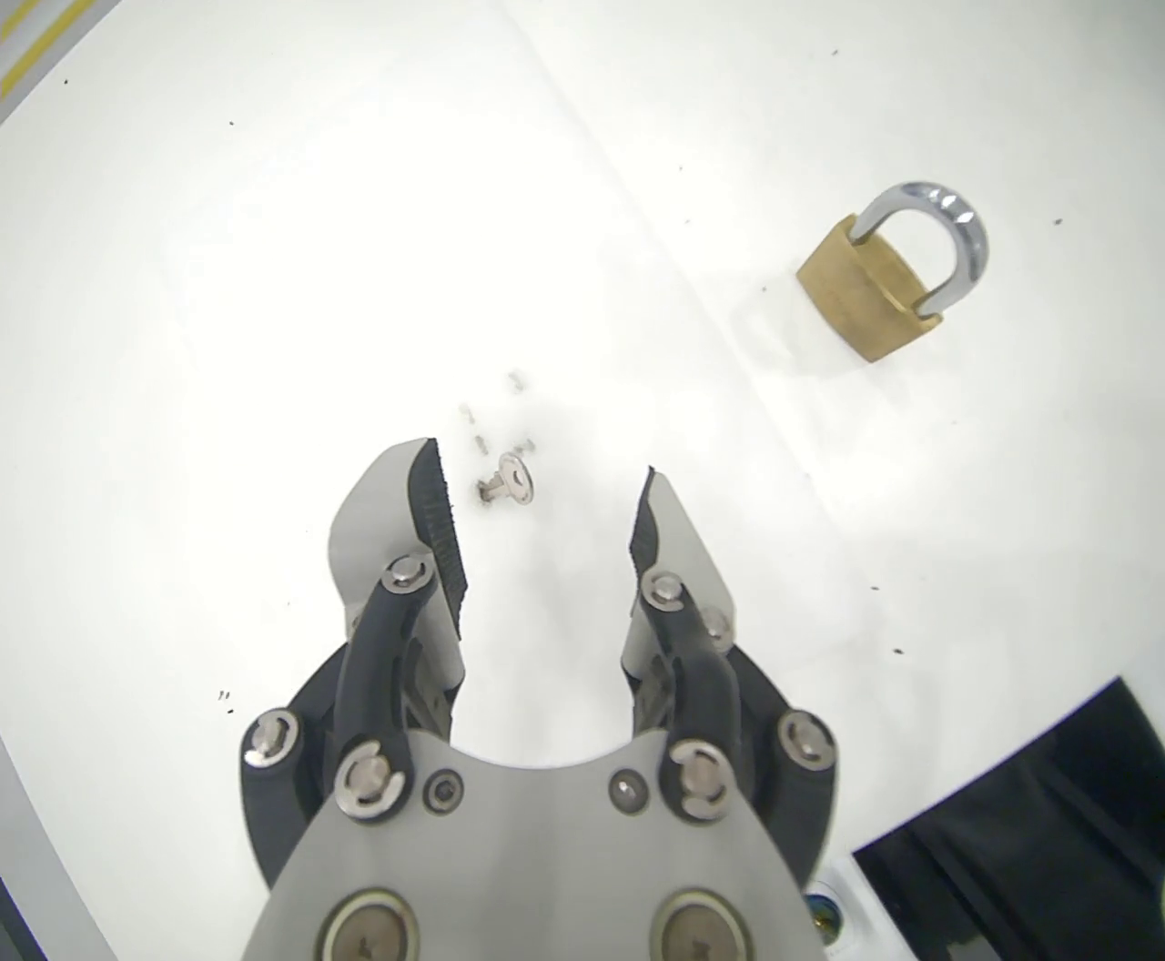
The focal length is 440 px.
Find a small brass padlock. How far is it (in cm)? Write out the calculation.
Location: (856, 278)
Edges: (850, 215), (943, 309)
Span in the image = √((943 − 850)² + (309 − 215)²) = 132 px
Physical span ≈ 4.0 cm
Depth = focal length × physical span / span in the image = 440 × 4.0 / 132 = 13.3 cm
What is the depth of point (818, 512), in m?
0.161
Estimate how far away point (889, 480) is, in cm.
15.9
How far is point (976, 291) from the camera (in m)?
0.156
